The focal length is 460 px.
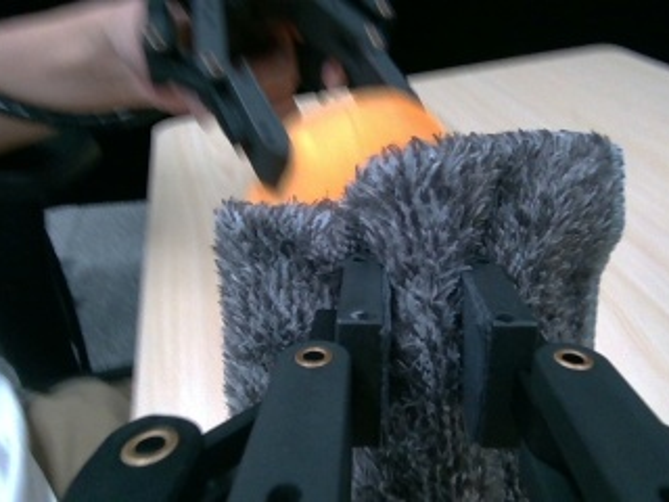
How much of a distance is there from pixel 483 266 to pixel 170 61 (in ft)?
0.450

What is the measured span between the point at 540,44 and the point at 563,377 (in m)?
1.276

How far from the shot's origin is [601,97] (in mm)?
475

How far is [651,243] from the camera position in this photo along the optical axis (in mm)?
288

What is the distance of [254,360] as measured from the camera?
9.4cm

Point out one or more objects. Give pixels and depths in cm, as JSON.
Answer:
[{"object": "ball", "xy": [348, 134], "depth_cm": 14.1}]

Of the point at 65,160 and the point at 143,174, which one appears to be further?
the point at 143,174

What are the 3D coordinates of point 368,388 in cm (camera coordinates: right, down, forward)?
(0.6, 2.2, 7.3)

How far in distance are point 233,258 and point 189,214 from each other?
0.982ft

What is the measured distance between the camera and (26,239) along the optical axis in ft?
1.347

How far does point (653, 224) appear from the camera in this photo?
303mm

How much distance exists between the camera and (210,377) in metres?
0.248

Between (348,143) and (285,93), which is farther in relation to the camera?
(285,93)

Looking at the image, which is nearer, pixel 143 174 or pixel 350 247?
pixel 350 247

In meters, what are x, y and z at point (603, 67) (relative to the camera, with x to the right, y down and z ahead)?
(0.336, -0.229, 0.539)

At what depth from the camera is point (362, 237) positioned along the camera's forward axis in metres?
0.090

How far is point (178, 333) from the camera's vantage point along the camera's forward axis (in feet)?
0.900

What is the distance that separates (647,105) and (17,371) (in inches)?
27.92
